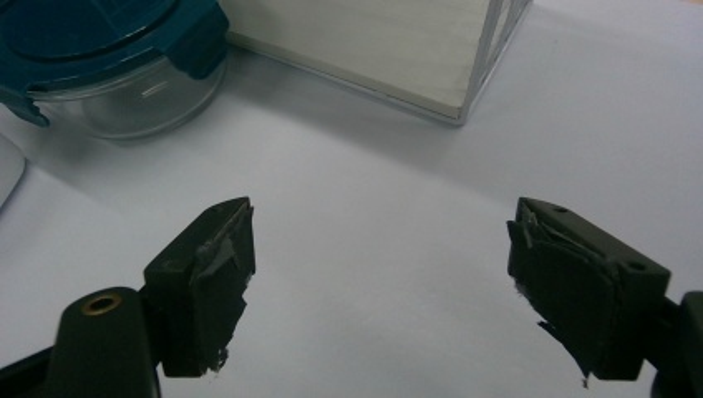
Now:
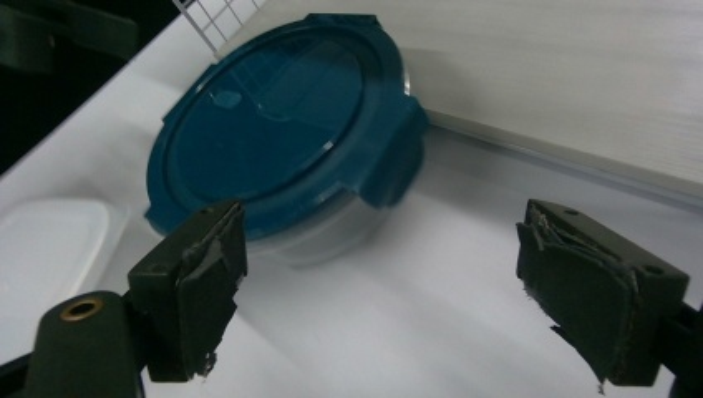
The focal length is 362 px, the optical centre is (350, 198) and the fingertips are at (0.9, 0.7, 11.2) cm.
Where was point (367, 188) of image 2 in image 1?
[175, 52]
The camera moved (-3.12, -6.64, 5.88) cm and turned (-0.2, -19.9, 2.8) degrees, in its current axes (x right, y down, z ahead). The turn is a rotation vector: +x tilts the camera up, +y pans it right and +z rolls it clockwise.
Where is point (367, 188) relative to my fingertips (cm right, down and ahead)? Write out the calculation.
Match in image 1: (175, 52)
Lens distortion: small
Corrected for the turn = (175, 52) rotated by (0.2, 19.9, -2.8) degrees = (306, 70)
Parallax in y = 70 - 188 = -118 px
Pixels from centre = 70 - 198 = -128 px
Depth = (focal length * move down - pixels from centre * move ahead) / parallax = (362 * (-6.64) - (-128) * 5.88) / (-118) = (-2403.68 - (-752.64)) / (-118) = -1651.04 / (-118) = 14.0 cm
Right of the camera = (x - centre x) * depth / focal length = (367 - 350) * 14.0 / 362 = 0.7 cm
Down from the camera = (y - centre y) * depth / focal length = (188 - 198) * 14.0 / 362 = -0.4 cm
Offset = (right, down, depth) - fingertips = (0.7, -0.4, 14.0) - (0.9, 0.7, 11.2) = (-0.2, -1.1, 2.8) cm
Between the fingers? no
